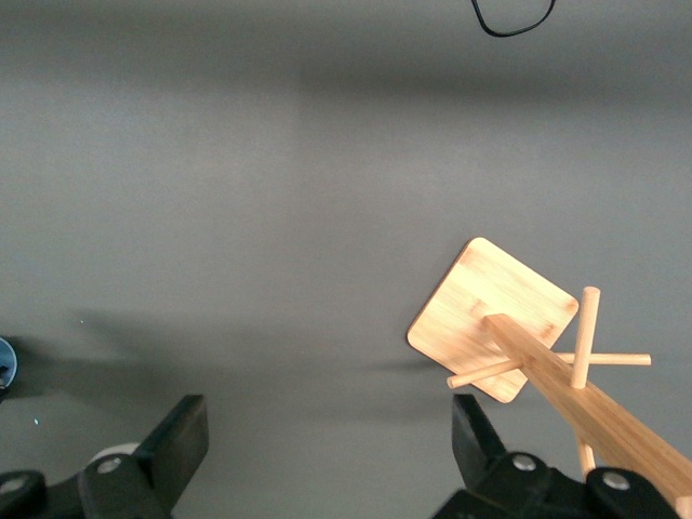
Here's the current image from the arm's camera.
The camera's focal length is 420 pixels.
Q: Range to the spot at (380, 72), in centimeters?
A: 50.8 cm
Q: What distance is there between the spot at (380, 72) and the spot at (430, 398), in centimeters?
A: 41.7 cm
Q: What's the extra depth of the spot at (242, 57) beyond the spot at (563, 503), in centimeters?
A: 41.3 cm
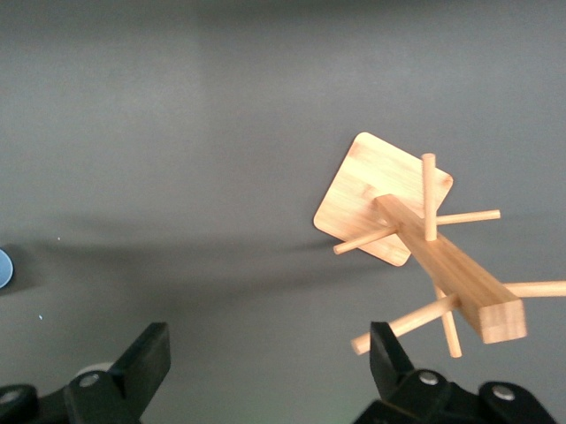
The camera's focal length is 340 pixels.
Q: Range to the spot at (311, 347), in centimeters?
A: 58.7 cm
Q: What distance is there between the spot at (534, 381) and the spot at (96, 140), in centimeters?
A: 82.3 cm
